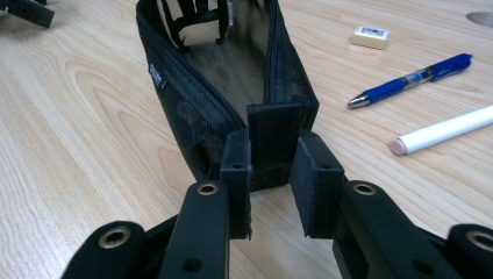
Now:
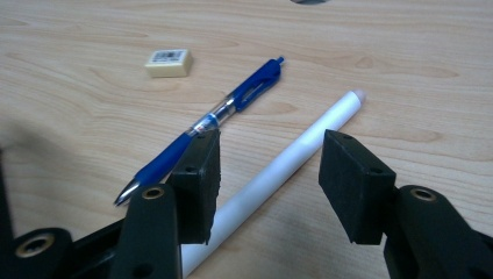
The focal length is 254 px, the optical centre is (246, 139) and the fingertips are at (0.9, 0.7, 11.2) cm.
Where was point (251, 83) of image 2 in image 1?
[447, 64]
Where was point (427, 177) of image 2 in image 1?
out of view
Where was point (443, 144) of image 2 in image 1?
out of view
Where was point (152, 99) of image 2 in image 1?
[355, 56]
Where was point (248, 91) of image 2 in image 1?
[442, 69]
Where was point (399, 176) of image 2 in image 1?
out of view
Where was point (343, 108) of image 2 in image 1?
out of view
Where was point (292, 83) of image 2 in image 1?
[476, 75]
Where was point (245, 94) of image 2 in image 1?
[441, 70]
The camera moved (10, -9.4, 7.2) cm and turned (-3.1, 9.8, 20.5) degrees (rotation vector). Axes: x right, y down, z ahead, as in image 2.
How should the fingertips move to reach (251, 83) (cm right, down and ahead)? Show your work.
Match in image 1: (447, 64)
Lens distortion: small
Without the rotation = (447, 64) rotated by (3.1, -9.8, -20.5) degrees = (352, 4)
Parallax in x = 352 − 251 = 101 px
Pixels from centre = 352 − 246 = 106 px
Depth = (focal length × move right − pixels from centre × move ahead) ÷ parallax = (254 × 10 − 106 × 7.2) ÷ 101 = (2540 − 763.2) ÷ 101 = 1776.8 ÷ 101 = 17.6 cm
Right of the camera = (x − centre x) × depth ÷ focal length = (251 − 246) × 17.6 ÷ 254 = 0.3 cm
Down from the camera = (y − centre y) × depth ÷ focal length = (83 − 139) × 17.6 ÷ 254 = -3.9 cm
From the fingertips = (right, down, depth) − fingertips = (0.3, -3.9, 17.6) − (0.9, 0.7, 11.2) = (-0.6, -4.6, 6.4) cm
Between the fingers? no
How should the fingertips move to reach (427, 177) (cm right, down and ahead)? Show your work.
Match in image 1: out of view, so can't triangulate
Depth by eye ≈ 12.9 cm
Right of the camera = (x − centre x) × depth ÷ focal length = (427 − 246) × 12.9 ÷ 254 = 9.2 cm
Down from the camera = (y − centre y) × depth ÷ focal length = (177 − 139) × 12.9 ÷ 254 = 1.9 cm
From the fingertips = (right, down, depth) − fingertips = (9.2, 1.9, 12.9) − (0.9, 0.7, 11.2) = (8.3, 1.2, 1.7) cm
Between the fingers? no
